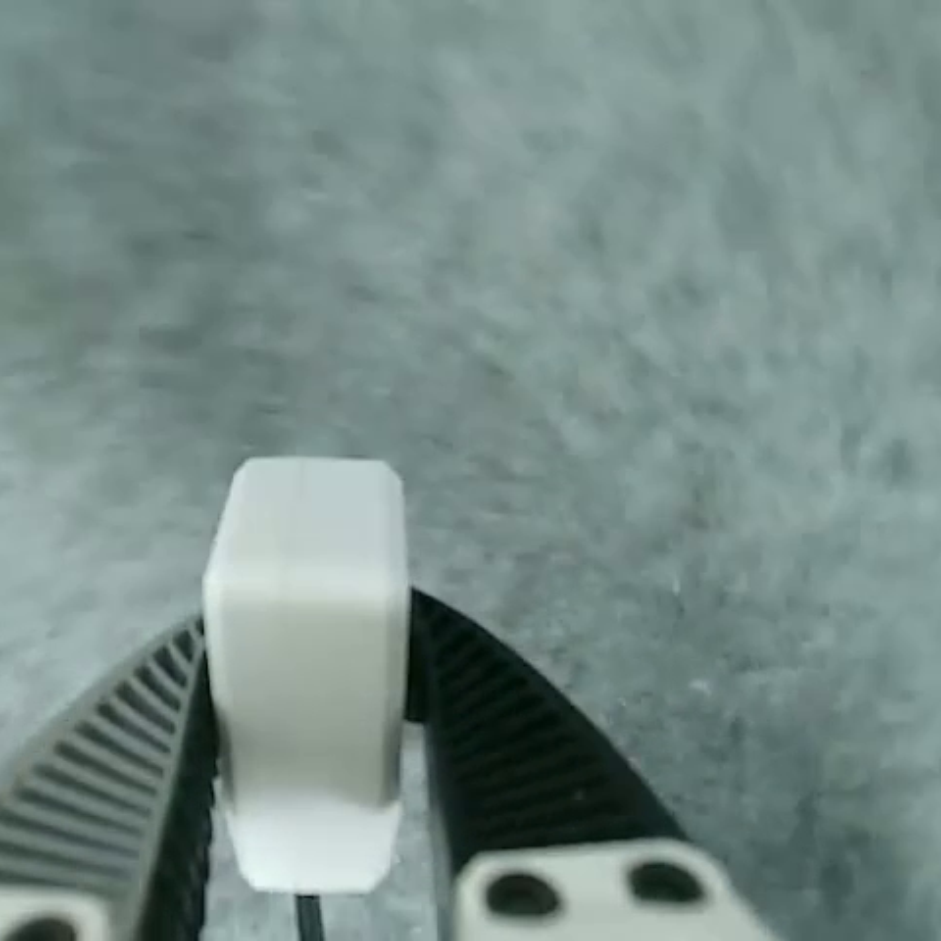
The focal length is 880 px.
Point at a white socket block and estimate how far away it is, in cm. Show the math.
Pixel: (308, 587)
Edges: (210, 676), (404, 676)
Size in the image = 404 - 210 = 194 px
True size ~ 2.3 cm
Depth = focal length * true size / size in the image = 880 * 2.3 / 194 = 10.4 cm
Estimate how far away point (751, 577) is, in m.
0.175
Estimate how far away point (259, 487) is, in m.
0.110
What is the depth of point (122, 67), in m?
0.160
